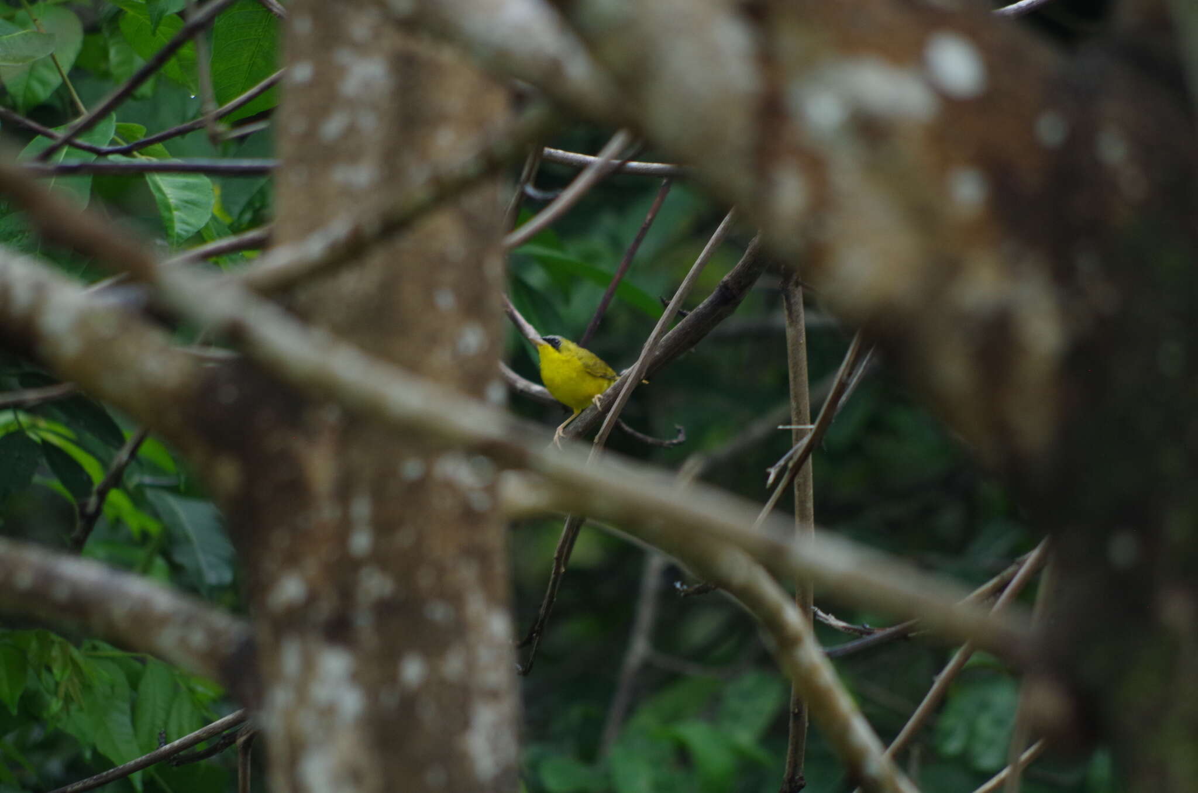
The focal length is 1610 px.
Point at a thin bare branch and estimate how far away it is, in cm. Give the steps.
Pixel: (396, 213)
Endpoints: (251, 288), (557, 120)
Apparent size = sqrt((557 - 251)^2 + (288 - 120)^2) = 349 px
True size: about 18.0 cm
Depth = focal length * true size / apparent size = 1610 * 18.0 / 349 = 83.0 cm
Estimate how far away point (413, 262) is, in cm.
88.4
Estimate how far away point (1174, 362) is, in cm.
79.2
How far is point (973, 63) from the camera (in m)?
0.808
